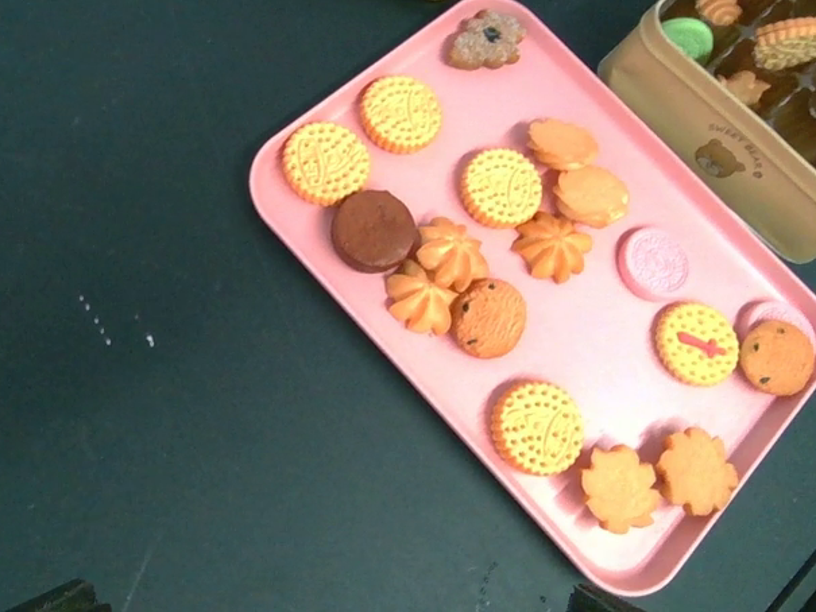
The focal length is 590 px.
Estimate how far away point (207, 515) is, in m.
0.28
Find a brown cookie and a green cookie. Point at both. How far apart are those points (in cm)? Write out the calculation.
Brown cookie: at (488, 309), depth ≈ 30.6 cm
Green cookie: at (687, 31), depth ≈ 33.9 cm
Offset across the image ≈ 20.4 cm
Depth offset = 33.9 - 30.6 = 3.3 cm
Straight-line distance = sqrt(offset across the image^2 + depth offset^2) = sqrt(20.4^2 + 3.3^2) = 20.7 cm
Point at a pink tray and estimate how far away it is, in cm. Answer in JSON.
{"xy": [583, 349], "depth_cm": 32.4}
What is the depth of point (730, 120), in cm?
32.2
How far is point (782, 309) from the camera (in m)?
0.34
